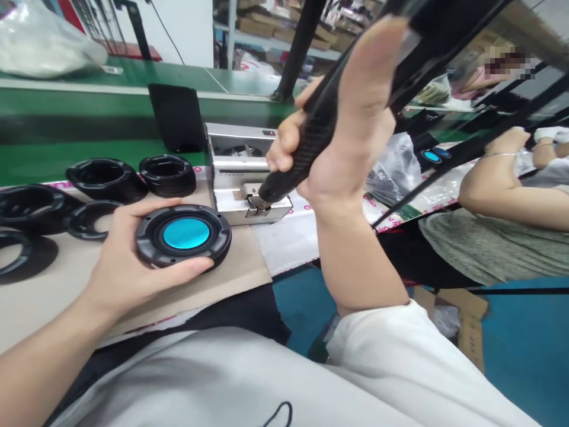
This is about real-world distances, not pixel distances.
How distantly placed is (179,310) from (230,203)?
0.212m

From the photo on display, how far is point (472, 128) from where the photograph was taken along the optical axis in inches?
47.16

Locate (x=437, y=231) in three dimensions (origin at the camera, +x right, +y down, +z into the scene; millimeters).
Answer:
(544, 84, 700)

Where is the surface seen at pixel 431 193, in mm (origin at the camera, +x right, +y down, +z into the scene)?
(463, -86, 614)

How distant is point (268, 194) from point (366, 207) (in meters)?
0.370

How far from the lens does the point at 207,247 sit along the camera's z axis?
6.53 inches

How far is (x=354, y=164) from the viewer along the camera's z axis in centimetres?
12.0

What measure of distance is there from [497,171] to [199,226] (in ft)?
2.240

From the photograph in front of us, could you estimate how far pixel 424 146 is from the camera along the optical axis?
1.815 ft

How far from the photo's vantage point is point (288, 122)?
0.137 meters

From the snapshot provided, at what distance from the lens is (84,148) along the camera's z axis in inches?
22.66

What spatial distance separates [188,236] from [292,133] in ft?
0.485

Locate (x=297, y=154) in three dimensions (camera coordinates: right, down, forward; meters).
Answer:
(0.010, -0.064, 0.151)

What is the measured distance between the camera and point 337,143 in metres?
0.112

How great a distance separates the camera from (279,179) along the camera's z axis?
0.630ft

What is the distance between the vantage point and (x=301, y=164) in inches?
6.14
